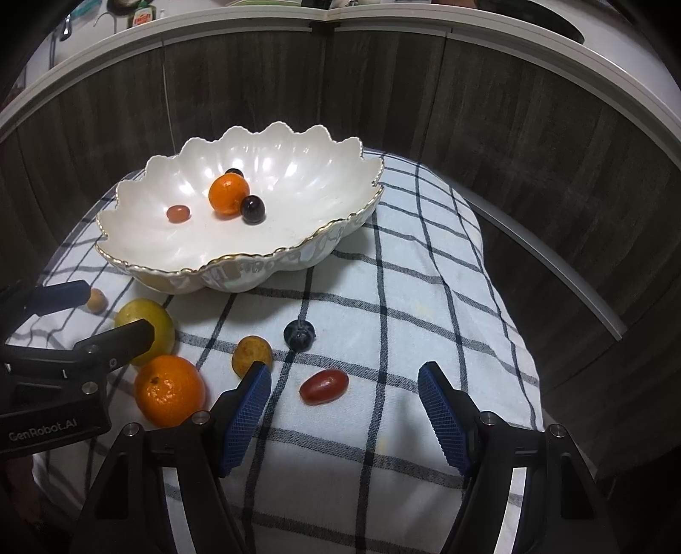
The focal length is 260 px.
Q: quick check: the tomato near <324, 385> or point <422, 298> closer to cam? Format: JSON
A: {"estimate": "tomato near <324, 385>"}
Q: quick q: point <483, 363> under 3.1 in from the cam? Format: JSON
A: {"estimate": false}
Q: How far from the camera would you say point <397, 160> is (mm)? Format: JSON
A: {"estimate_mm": 391}
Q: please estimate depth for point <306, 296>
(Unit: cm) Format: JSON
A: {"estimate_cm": 20.3}
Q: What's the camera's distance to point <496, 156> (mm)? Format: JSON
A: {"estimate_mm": 382}
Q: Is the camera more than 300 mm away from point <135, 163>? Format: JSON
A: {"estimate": true}
